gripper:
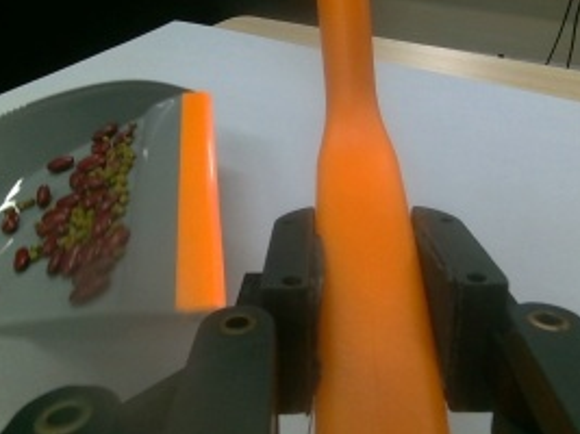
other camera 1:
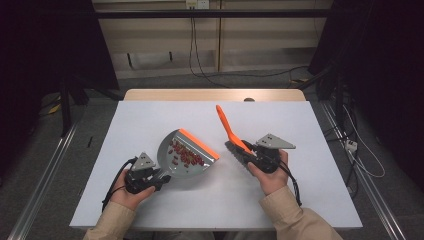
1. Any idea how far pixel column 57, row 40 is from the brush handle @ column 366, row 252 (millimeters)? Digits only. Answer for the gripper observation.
786
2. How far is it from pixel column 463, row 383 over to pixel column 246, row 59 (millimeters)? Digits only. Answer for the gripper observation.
429
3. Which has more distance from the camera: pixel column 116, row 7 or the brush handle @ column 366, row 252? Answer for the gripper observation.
pixel column 116, row 7
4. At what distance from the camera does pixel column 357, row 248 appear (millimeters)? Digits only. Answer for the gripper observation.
96
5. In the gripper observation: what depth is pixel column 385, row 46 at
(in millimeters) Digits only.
492
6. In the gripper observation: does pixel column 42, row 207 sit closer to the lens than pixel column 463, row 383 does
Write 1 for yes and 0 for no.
0
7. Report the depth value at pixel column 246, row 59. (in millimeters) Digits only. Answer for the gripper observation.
460
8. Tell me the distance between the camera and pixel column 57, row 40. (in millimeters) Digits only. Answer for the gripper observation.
733
